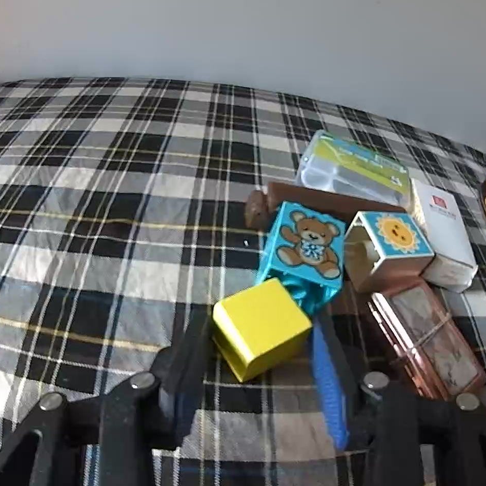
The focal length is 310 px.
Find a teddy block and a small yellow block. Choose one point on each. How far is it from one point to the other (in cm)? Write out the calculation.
Teddy block: pixel (303, 254), depth ≈ 12.8 cm
Small yellow block: pixel (263, 328), depth ≈ 10.6 cm
Difference across the image ≈ 3.0 cm
Depth difference = 12.8 - 10.6 = 2.2 cm
Total distance = sqrt(difference across the image^2 + depth difference^2) = sqrt(3.0^2 + 2.2^2) = 3.7 cm
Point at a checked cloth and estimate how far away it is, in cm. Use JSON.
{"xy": [52, 231], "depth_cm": 14.6}
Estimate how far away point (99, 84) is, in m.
0.269
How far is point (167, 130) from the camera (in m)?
0.229
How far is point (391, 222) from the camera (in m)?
0.157
